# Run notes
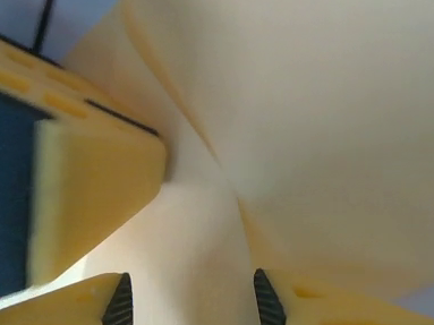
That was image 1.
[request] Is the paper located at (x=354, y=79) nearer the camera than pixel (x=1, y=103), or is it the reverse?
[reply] pixel (x=1, y=103)
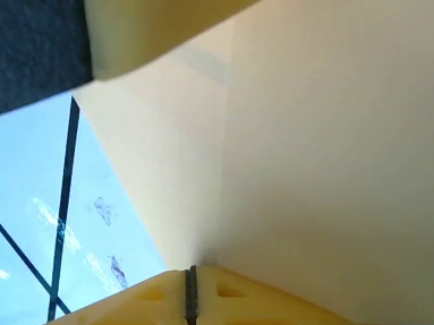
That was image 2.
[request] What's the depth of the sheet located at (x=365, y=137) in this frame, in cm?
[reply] 6.5cm
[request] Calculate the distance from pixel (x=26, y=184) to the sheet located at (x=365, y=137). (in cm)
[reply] 11.2cm
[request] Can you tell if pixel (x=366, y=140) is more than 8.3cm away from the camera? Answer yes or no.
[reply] no
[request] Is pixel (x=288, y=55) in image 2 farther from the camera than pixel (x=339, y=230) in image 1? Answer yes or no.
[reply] no
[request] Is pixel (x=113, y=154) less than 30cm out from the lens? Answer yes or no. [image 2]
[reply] yes
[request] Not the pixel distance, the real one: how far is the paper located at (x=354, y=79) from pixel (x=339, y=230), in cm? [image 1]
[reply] 3.3cm
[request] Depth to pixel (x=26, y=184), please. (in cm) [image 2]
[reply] 14.0cm
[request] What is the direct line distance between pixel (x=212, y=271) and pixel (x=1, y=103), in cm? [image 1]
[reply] 6.8cm
